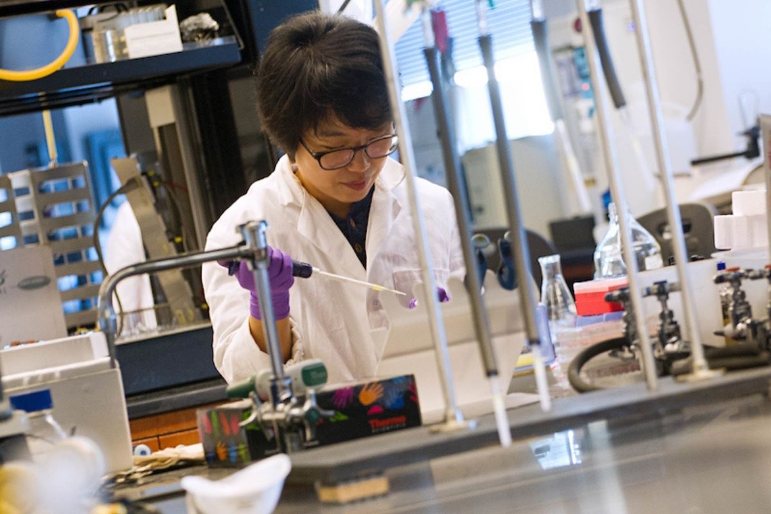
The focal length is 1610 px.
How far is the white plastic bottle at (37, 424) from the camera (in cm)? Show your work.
Edges: (27, 390), (50, 448)
Physical span: about 7.6 cm
Span in pixels = sqrt((50 - 27)^2 + (448 - 390)^2) = 62 px
Depth = focal length * physical span / span in pixels = 1610 * 7.6 / 62 = 197.4 cm
